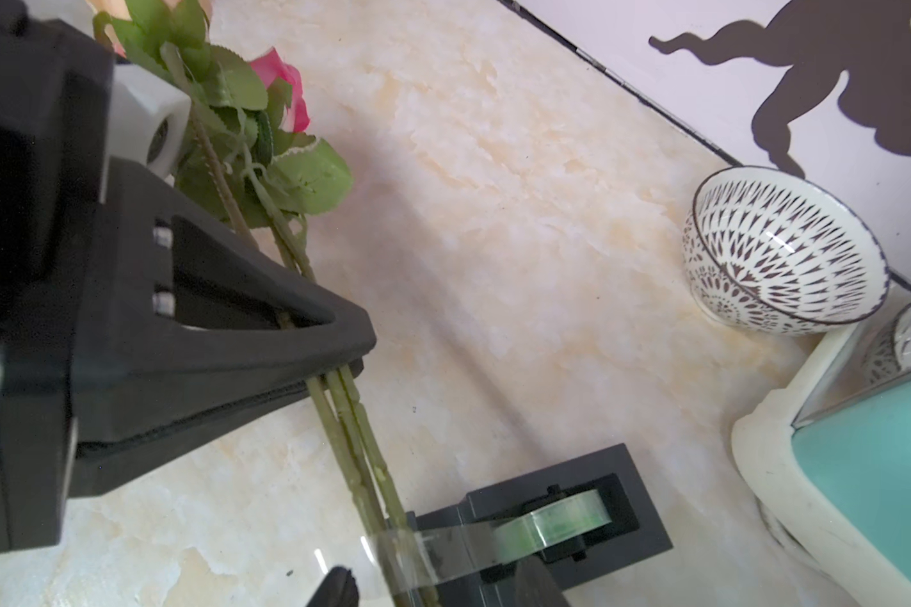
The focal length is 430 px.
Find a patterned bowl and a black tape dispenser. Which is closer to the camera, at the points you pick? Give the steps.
Patterned bowl: at (782, 259), depth ≈ 30.2 cm
Black tape dispenser: at (640, 525), depth ≈ 18.0 cm
Comparison: 18.0 < 30.2
Answer: black tape dispenser
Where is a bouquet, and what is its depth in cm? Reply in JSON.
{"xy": [361, 468], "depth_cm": 11.7}
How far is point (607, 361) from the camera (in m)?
0.280
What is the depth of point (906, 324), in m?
0.234
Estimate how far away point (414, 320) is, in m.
0.282
